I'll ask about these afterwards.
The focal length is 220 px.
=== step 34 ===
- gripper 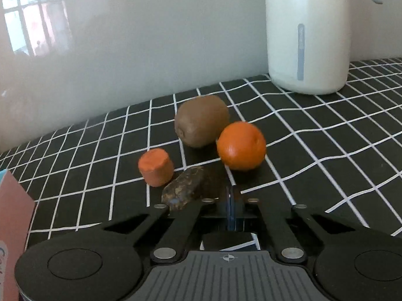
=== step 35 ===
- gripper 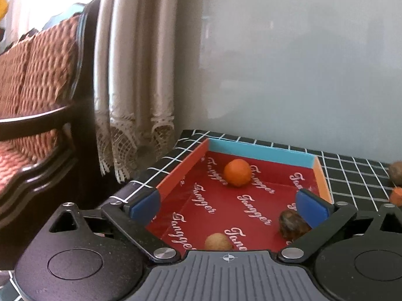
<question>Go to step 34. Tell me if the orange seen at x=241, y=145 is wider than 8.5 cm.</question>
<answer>No</answer>
